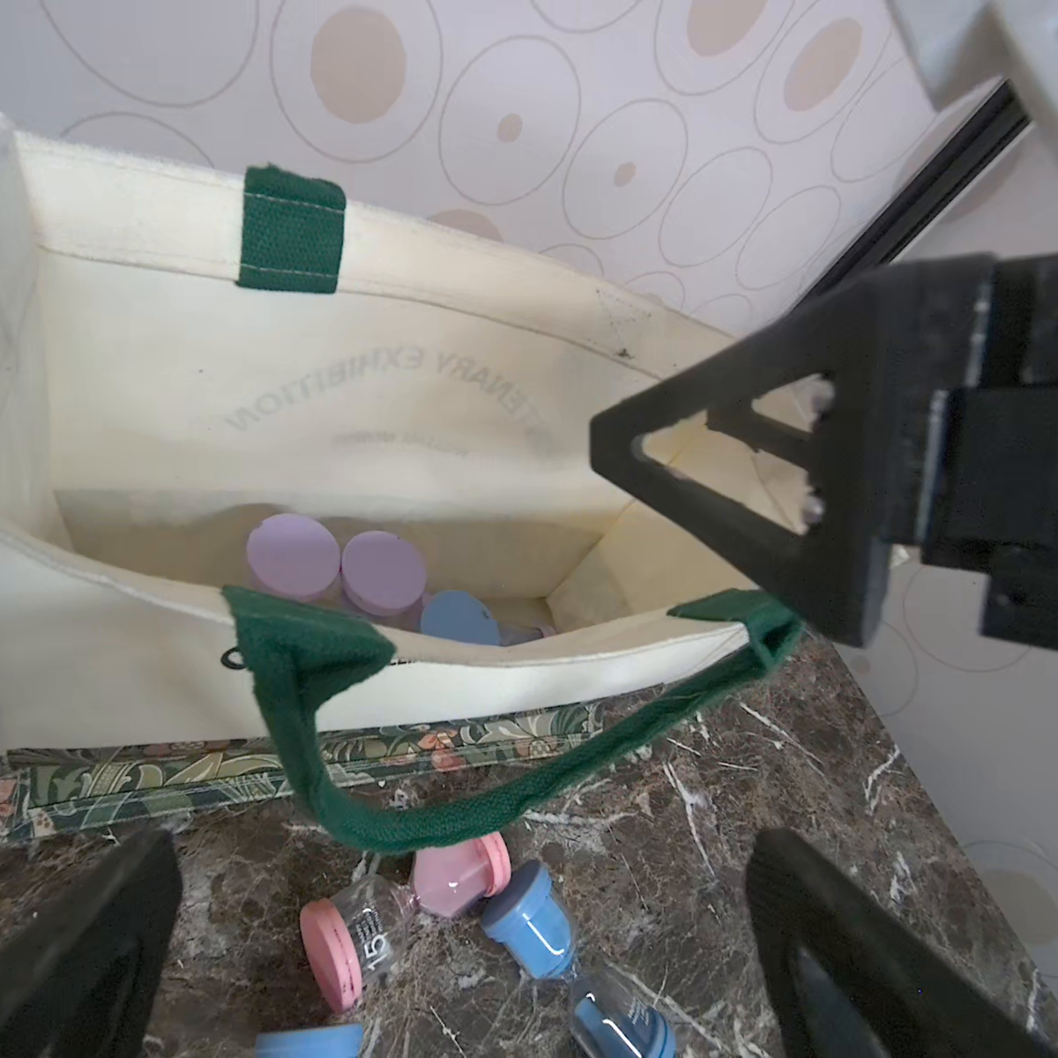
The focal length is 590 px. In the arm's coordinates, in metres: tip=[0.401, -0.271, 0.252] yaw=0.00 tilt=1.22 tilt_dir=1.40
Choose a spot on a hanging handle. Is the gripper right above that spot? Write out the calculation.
Hanging handle: at (445, 824)
Going straight down, the gripper lands at: (227, 997)
Error right in the image ~ 0.065 m
Error up in the image ~ 0.052 m
Image right, in the arm's axes = (cos(yaw), sin(yaw)) = (cos(0.00), sin(0.00)) = (1.000, 0.000)
Image up, in the arm's axes = (-sin(yaw), cos(yaw)) = (0.000, 1.000)
Move = error right * image right + error up * image up = 0.065 * (1.000, 0.000) + 0.052 * (0.000, 1.000) = (0.065, 0.052) m
Target = tip + move = (0.401, -0.271) + (0.065, 0.052) = (0.466, -0.219) m
Distance to move = sqrt(0.065**2 + 0.052**2) = 0.083 m
Lined up (within 0.02 m)? 0.083 >= 0.02, so no
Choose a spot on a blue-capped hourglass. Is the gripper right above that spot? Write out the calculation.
Blue-capped hourglass: at (459, 613)
Going straight down, the gripper lands at: (227, 997)
Error right in the image ~ 0.064 m
Error up in the image ~ 0.142 m
Image right, in the arm's axes = (cos(yaw), sin(yaw)) = (cos(0.00), sin(0.00)) = (1.000, 0.000)
Image up, in the arm's axes = (-sin(yaw), cos(yaw)) = (0.000, 1.000)
Move = error right * image right + error up * image up = 0.064 * (1.000, 0.000) + 0.142 * (0.000, 1.000) = (0.064, 0.142) m
Target = tip + move = (0.401, -0.271) + (0.064, 0.142) = (0.465, -0.129) m
Distance to move = sqrt(0.064**2 + 0.142**2) = 0.156 m
Lined up (within 0.02 m)? 0.156 >= 0.02, so no
